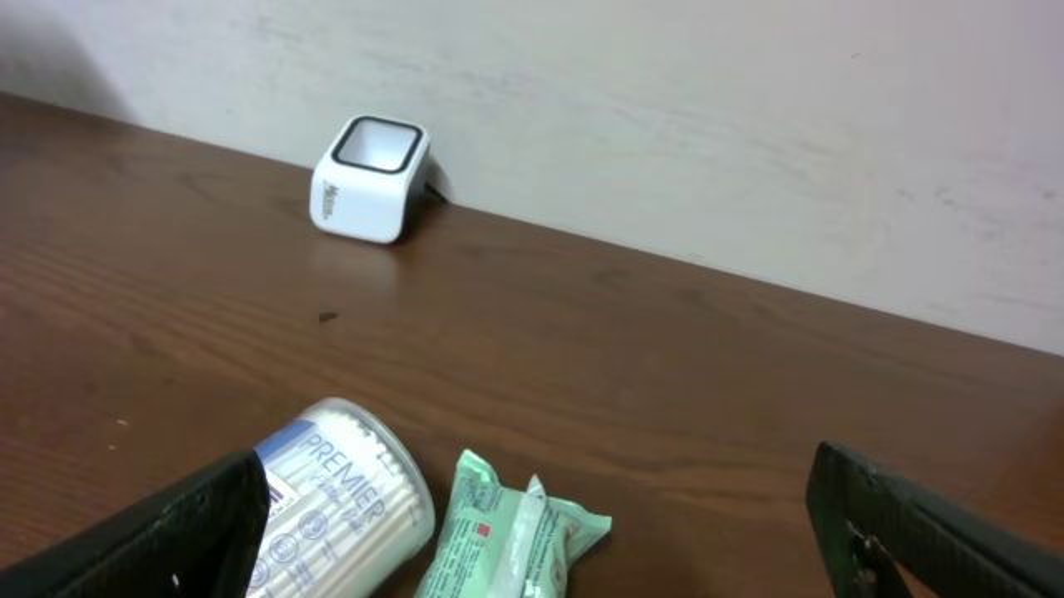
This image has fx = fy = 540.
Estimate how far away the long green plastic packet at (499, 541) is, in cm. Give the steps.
Physical span ≈ 5.8 cm
Endpoints: (445, 524), (570, 564)
Span in pixels = sqrt((570 - 445)^2 + (564 - 524)^2) = 131 px
Distance from the camera = focal length * physical span / span in pixels = 540 * 5.8 / 131 = 23.9 cm
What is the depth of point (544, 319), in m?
0.46
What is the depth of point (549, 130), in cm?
56.5
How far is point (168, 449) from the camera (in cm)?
27.9
